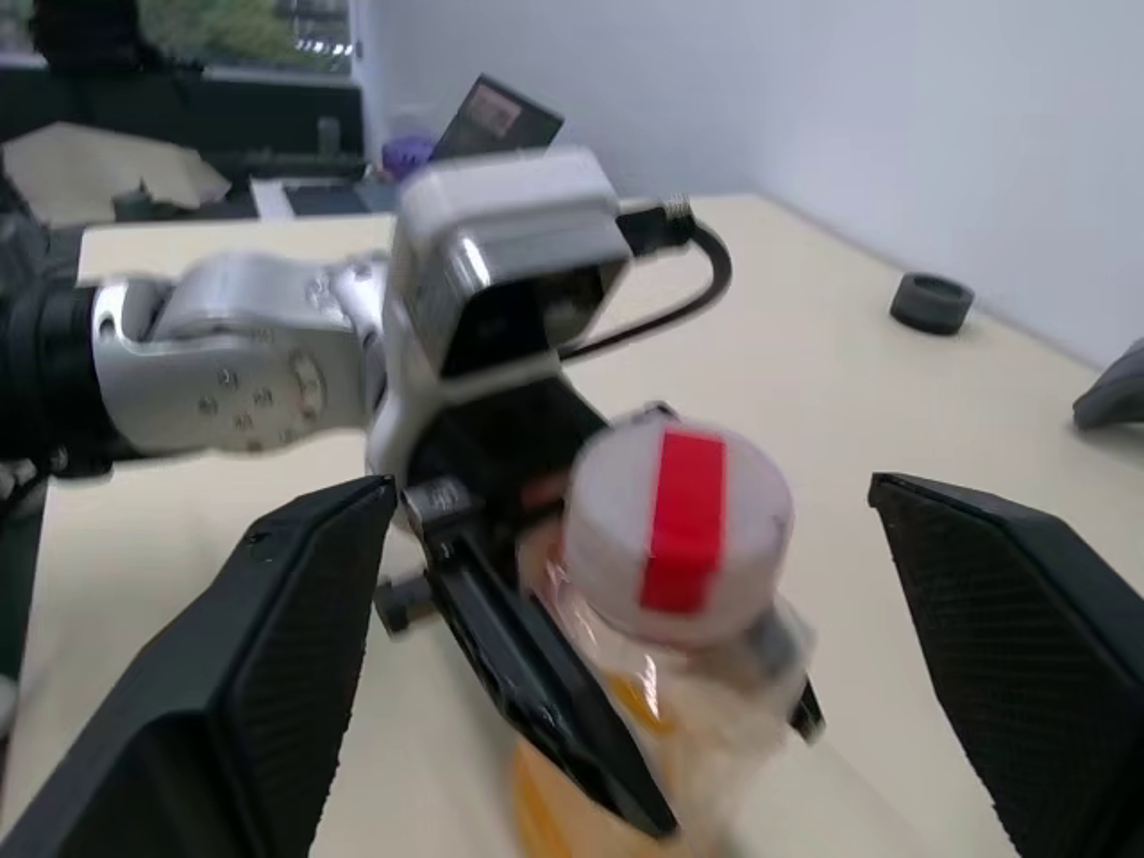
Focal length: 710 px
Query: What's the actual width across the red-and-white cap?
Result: 3.7 cm or so.
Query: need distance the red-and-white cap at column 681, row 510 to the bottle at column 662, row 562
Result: My estimate is 1.0 cm.
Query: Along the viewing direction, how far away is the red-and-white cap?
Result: I'd estimate 11.9 cm.
